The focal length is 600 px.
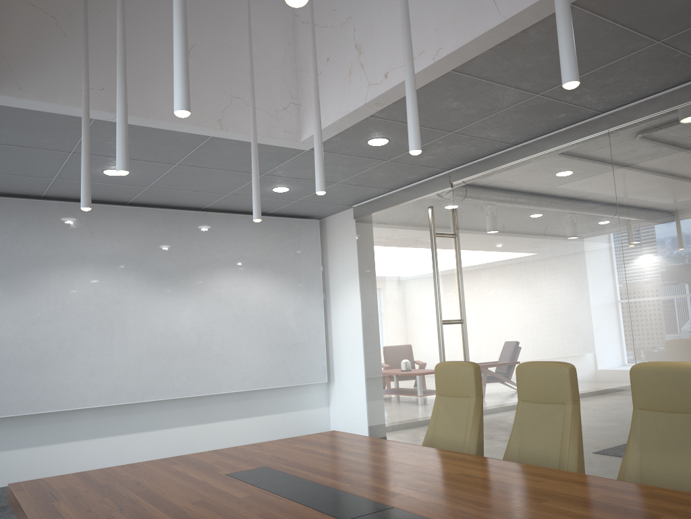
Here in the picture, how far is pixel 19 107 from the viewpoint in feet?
14.8

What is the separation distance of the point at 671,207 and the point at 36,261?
6630 mm

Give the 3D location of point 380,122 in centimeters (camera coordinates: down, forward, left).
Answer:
(-122, 533, -32)

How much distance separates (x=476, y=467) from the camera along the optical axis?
10.7 feet

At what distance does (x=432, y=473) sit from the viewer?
3.17 meters

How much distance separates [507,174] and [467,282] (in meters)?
1.30

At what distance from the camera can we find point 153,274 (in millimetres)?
7719

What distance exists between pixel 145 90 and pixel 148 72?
16 cm

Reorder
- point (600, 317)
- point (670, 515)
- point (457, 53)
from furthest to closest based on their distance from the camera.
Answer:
point (600, 317), point (457, 53), point (670, 515)

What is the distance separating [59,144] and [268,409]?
4751 millimetres

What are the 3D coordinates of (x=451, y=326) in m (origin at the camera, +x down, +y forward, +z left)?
(0.79, 7.01, -1.24)

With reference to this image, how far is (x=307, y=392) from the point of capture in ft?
29.5

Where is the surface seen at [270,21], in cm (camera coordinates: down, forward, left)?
(-226, 568, 71)

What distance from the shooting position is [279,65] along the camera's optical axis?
5.67 meters

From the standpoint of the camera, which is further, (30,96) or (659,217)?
(659,217)

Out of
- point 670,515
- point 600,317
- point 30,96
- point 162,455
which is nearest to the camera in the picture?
point 670,515

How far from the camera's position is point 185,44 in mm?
2617

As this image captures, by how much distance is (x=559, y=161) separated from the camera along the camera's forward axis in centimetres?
585

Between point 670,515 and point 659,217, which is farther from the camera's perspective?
point 659,217

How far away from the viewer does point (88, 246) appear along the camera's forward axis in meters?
7.32

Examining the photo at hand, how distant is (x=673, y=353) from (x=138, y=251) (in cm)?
607

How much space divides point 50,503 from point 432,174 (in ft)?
17.6

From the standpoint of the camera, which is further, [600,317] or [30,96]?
[600,317]
